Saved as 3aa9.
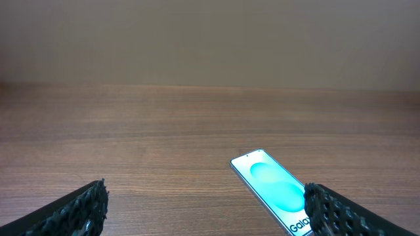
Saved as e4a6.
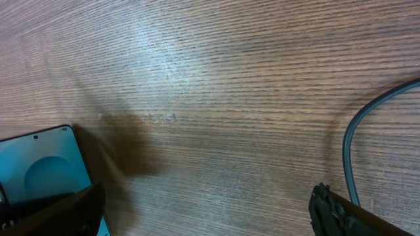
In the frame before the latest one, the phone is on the right.
